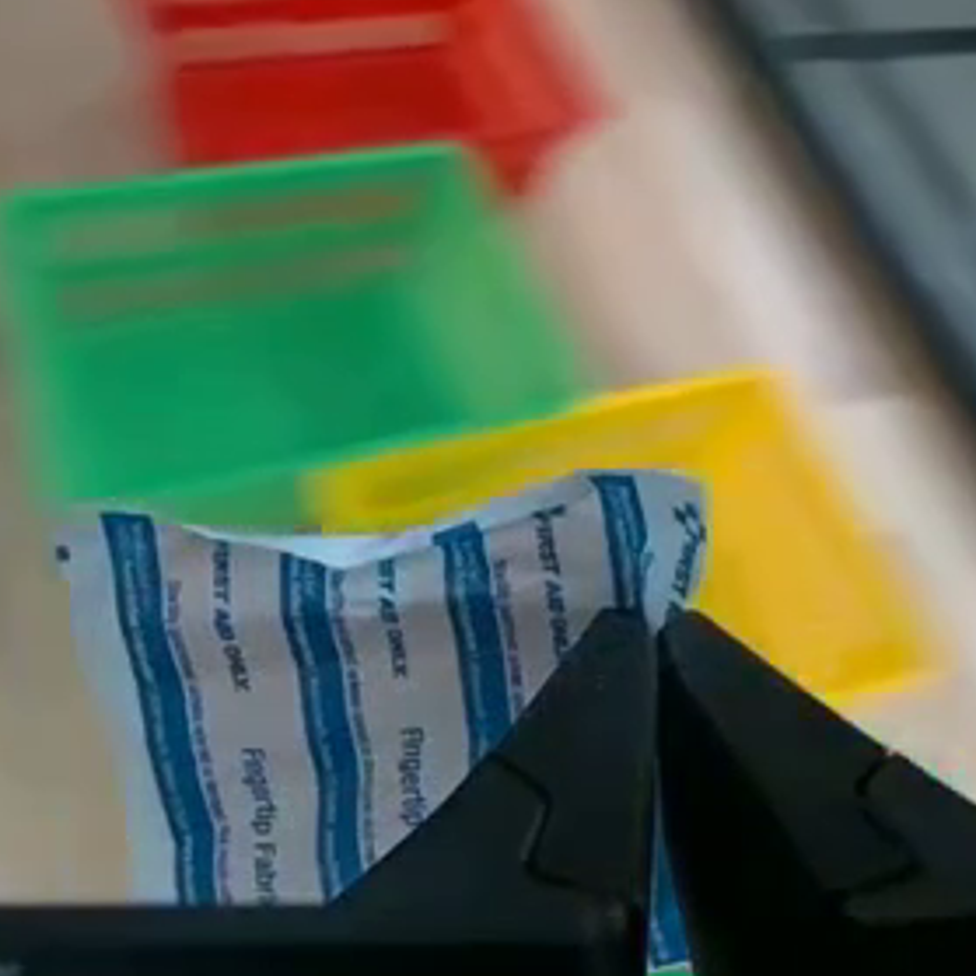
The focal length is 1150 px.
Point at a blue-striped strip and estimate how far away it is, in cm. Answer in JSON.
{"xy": [141, 606], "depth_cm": 12.2}
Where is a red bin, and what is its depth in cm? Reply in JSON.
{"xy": [344, 40], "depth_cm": 46.5}
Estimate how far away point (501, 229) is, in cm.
38.2
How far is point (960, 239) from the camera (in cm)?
190.6
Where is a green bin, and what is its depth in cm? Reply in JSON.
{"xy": [274, 320], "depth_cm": 39.8}
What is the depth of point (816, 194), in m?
0.53
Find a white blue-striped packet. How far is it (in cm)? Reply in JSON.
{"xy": [313, 662], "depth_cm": 12.3}
